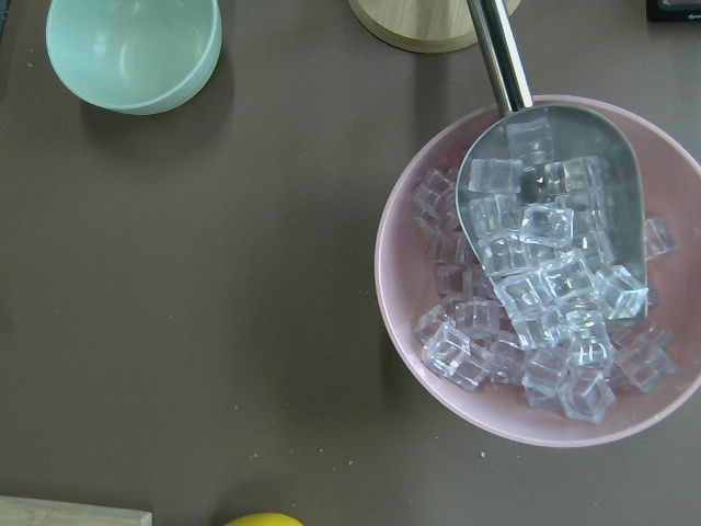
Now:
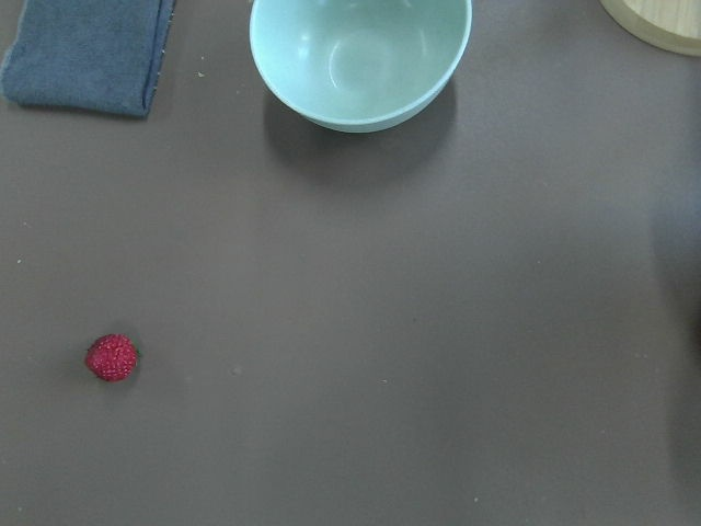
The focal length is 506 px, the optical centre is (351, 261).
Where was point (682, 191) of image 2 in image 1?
[402, 162]
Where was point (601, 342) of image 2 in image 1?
[335, 283]
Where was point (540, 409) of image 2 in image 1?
[288, 335]
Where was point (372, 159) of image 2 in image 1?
[167, 137]
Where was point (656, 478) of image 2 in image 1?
[370, 386]
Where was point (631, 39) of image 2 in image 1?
[371, 38]
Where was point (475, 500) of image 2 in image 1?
[237, 407]
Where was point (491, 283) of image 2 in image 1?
[255, 237]
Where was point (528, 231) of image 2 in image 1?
[285, 196]
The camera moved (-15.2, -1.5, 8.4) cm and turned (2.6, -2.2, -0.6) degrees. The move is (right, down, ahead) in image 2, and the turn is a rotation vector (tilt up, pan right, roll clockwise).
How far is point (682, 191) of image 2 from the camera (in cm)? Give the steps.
Same point in image 1: (402, 162)
Lens distortion: small
With the camera's turn undone = (402, 162) rotated by (-2.6, 2.2, 0.6) degrees = (422, 186)
Parallax in x = 422 − 682 = -260 px
Pixels from centre = 422 − 351 = 71 px
Depth = (focal length × move right − pixels from centre × move ahead) / parallax = (506 × (-15.2) − 71 × 8.4) / (-260) = (-7691.2 − 596.4) / (-260) = -8287.6 / (-260) = 31.9 cm
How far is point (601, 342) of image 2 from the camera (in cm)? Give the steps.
Same point in image 1: (335, 283)
Lens distortion: small
With the camera's turn undone = (335, 283) rotated by (-2.6, 2.2, 0.6) degrees = (354, 306)
Parallax in x = 354 − 601 = -247 px
Pixels from centre = 354 − 351 = 3 px
Depth = (focal length × move right − pixels from centre × move ahead) / parallax = (506 × (-15.2) − 3 × 8.4) / (-247) = (-7691.2 − 25.2) / (-247) = -7716.4 / (-247) = 31.2 cm
